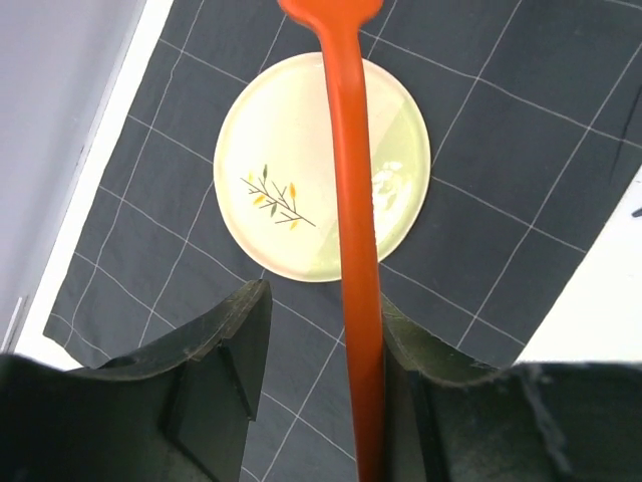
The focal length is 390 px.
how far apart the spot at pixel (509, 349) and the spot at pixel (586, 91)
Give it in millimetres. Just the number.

215

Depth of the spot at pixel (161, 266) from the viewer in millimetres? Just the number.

432

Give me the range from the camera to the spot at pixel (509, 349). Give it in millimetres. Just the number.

329

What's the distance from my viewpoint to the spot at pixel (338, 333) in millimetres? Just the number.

374

